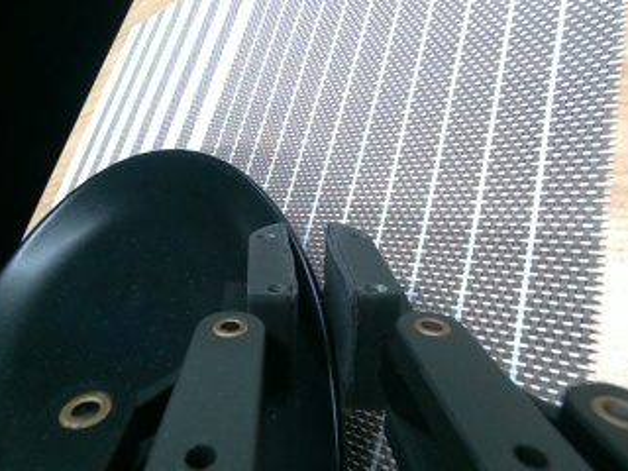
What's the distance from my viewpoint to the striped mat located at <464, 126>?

12.1 cm

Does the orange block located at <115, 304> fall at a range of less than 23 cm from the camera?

not in view

